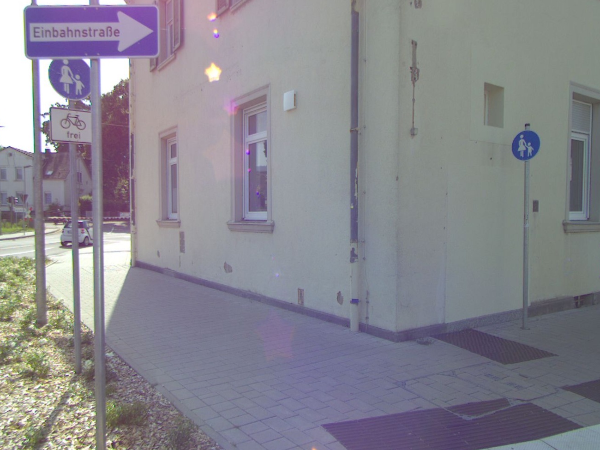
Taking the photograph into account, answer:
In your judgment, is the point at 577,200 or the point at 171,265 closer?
the point at 577,200

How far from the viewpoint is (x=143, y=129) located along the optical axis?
13096mm

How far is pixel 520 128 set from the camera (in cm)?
665

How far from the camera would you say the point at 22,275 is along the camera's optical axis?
11.6 metres

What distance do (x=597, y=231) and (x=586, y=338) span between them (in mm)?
3844

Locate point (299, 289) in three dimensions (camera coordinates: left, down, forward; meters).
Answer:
(0.02, 0.99, 7.23)

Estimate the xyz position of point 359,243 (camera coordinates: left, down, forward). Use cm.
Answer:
(-79, 23, 615)

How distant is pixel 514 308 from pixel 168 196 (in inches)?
348

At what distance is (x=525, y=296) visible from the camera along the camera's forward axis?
755 centimetres

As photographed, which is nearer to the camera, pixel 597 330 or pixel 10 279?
pixel 597 330

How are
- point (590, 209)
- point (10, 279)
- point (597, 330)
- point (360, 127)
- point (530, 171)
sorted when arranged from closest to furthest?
1. point (360, 127)
2. point (597, 330)
3. point (530, 171)
4. point (590, 209)
5. point (10, 279)

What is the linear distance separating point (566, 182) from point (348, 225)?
18.6 ft

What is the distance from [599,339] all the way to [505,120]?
10.4ft

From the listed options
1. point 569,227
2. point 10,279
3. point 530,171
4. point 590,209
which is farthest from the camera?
point 10,279

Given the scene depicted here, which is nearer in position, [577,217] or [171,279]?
[577,217]

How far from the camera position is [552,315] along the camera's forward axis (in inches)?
288

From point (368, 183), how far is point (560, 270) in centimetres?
448

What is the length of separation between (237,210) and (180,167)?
9.34 feet

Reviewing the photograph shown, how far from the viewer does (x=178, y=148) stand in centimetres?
1098

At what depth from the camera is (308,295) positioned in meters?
7.00

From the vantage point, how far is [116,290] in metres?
9.44

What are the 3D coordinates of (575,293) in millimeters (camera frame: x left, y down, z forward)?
(-5234, 1264, 9077)

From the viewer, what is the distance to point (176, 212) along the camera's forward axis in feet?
36.7
